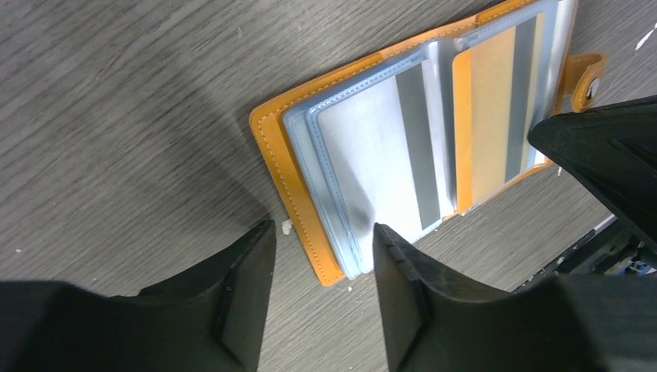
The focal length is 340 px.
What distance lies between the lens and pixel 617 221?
0.933 feet

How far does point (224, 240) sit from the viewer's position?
14.5 centimetres

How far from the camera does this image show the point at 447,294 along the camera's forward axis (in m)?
0.069

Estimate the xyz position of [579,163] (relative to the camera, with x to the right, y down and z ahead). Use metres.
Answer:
(0.121, -0.011, 0.160)

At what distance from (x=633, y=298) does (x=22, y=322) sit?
5.9cm

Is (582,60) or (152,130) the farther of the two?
(582,60)

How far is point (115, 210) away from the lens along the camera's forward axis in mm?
121

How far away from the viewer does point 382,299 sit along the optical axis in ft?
0.398

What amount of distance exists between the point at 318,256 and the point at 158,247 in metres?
0.071

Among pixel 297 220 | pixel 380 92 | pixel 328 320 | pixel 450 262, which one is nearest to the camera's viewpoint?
pixel 380 92

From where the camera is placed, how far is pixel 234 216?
0.465 ft

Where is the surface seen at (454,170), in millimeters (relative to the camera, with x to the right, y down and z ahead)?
(61, -8, 163)

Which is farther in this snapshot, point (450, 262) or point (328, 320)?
point (450, 262)

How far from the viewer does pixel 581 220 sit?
0.264 m

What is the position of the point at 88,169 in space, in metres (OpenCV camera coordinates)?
(-0.081, -0.005, 0.112)

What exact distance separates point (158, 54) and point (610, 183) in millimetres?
194

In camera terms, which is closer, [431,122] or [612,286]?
[612,286]

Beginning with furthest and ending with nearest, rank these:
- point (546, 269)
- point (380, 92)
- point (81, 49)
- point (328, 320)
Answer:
point (546, 269)
point (328, 320)
point (380, 92)
point (81, 49)

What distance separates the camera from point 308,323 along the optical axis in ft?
0.630

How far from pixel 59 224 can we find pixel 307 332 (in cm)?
13.5

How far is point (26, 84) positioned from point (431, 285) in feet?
0.407

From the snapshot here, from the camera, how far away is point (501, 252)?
23.8 cm

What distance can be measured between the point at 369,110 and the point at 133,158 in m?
0.087
